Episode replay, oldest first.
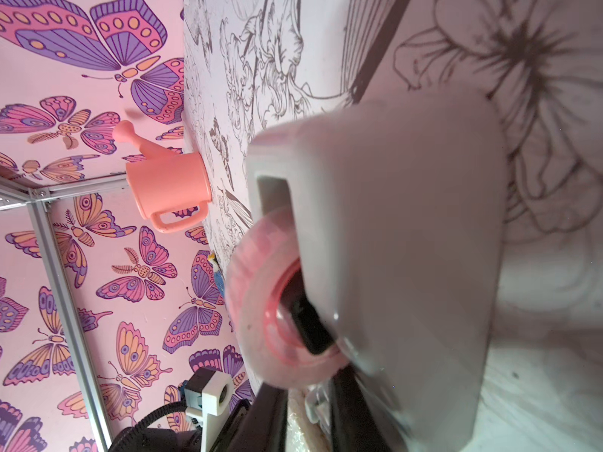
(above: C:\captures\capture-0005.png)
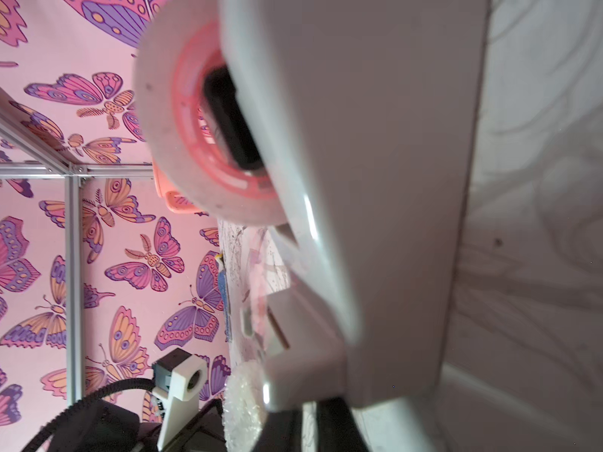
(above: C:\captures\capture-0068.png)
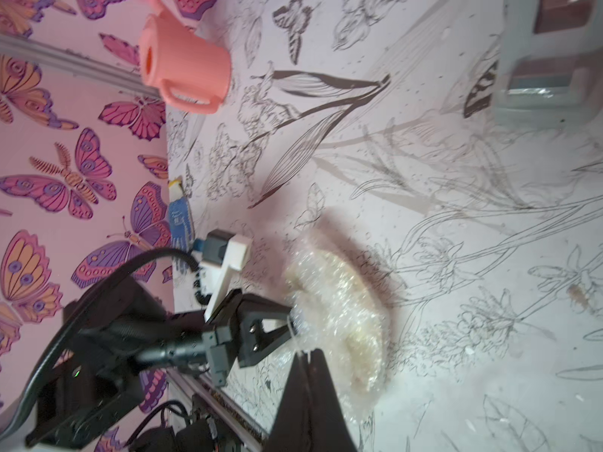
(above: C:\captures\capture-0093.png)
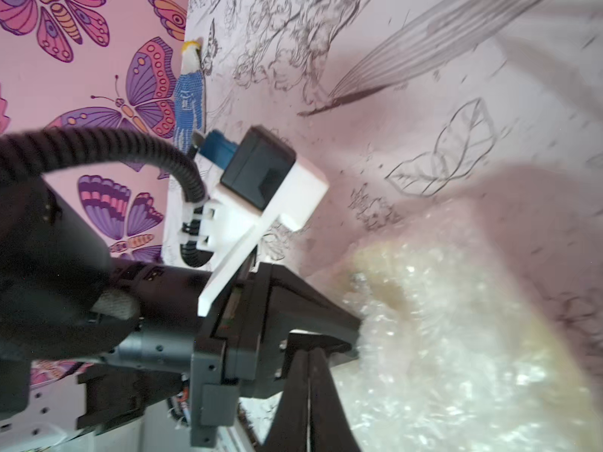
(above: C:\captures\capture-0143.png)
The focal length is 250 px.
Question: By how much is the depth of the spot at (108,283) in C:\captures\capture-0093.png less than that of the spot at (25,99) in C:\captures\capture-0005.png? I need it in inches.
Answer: 5.1 inches

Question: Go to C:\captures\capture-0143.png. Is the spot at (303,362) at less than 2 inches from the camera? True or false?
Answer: False

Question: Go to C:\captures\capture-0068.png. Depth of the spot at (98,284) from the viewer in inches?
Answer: Approx. 29.6 inches

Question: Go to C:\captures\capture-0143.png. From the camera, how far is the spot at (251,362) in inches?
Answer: Approx. 4.5 inches

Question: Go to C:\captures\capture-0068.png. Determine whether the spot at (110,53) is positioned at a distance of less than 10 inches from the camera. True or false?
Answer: False

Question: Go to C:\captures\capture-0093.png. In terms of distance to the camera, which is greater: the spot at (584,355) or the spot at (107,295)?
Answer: The spot at (107,295)

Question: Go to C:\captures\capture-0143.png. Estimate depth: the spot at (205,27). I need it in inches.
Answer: Approx. 16.6 inches

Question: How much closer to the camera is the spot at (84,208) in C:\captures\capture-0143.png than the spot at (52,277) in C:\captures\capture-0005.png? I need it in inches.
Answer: 5.5 inches

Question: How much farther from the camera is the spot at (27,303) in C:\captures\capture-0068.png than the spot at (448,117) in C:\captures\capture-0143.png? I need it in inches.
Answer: 21.5 inches

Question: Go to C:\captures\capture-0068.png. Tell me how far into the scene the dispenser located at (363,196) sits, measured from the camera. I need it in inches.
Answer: Approx. 1.9 inches

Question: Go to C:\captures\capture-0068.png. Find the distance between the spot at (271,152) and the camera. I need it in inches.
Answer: Approx. 1.9 inches

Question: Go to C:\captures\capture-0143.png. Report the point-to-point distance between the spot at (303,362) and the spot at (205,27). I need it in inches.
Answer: Approx. 20.1 inches

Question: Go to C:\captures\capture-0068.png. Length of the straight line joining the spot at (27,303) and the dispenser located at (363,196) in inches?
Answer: Approx. 39.3 inches

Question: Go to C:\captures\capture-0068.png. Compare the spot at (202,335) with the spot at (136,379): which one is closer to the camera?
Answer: The spot at (136,379)

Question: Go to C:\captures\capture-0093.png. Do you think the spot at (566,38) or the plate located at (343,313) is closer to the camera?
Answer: The spot at (566,38)

